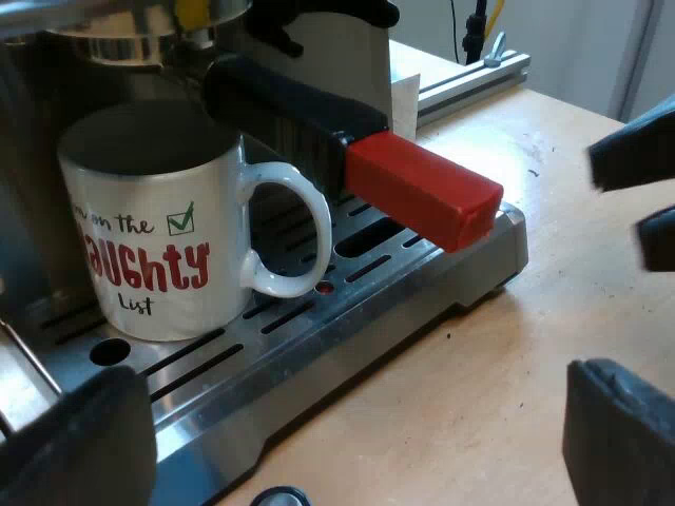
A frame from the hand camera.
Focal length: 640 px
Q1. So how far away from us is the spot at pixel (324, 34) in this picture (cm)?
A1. Around 37.6cm

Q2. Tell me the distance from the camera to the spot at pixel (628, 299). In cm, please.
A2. Around 44.1cm

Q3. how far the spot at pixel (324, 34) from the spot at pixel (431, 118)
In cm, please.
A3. Around 29.9cm

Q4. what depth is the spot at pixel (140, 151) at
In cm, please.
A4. Around 29.2cm

